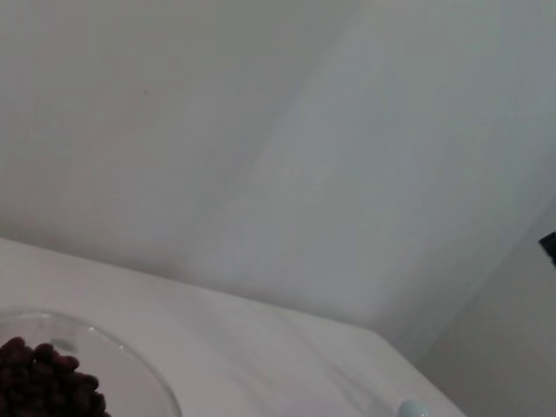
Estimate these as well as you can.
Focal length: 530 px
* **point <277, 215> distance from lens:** 61.2 centimeters
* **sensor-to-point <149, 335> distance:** 42.0 centimeters
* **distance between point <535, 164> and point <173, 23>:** 75.9 centimeters
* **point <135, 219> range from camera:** 49.5 centimeters
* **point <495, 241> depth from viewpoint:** 102.8 centimeters
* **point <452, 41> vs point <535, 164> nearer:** Point <452, 41>
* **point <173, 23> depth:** 41.1 centimeters
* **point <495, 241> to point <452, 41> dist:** 53.1 centimeters
